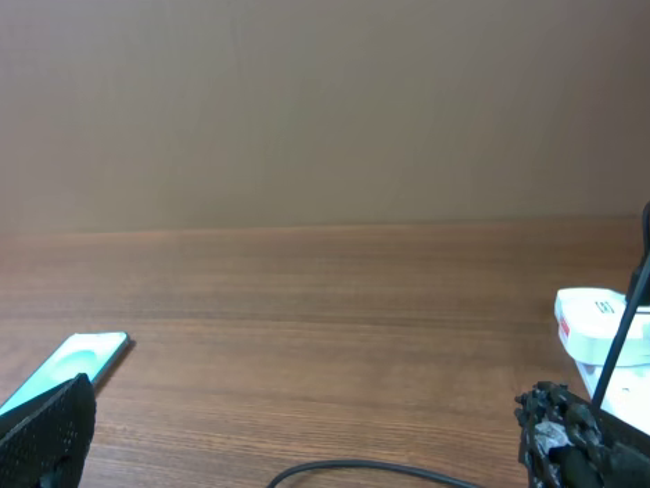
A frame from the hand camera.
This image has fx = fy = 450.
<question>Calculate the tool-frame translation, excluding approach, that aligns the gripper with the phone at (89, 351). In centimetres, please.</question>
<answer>21.1 left, 20.1 down</answer>
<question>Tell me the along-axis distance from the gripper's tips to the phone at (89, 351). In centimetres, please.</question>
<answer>26.5</answer>
